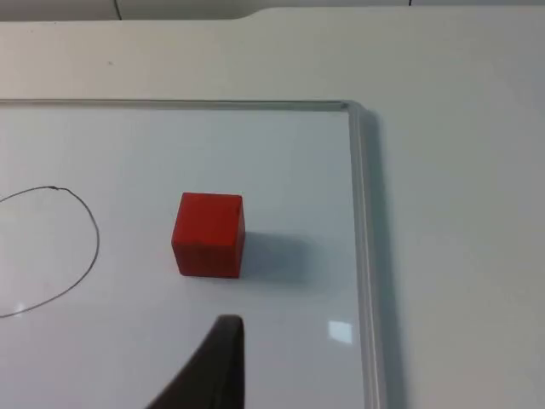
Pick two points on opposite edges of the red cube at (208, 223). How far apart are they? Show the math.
Real size ~ 6.9 cm
Edges: (206, 276), (210, 193)
Apparent size = sqrt((210 - 206)**2 + (276 - 193)**2) = 83 px
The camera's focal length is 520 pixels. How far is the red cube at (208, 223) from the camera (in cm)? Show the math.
Distance from the camera = focal length * real size / apparent size = 520 * 6.9 / 83 = 43.2 cm
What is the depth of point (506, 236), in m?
0.457
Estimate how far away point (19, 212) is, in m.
0.493
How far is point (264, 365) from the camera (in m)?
0.386
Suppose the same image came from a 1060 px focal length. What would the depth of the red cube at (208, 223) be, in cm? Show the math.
Distance from the camera = focal length * real size / apparent size = 1060 * 6.9 / 83 = 88.1 cm
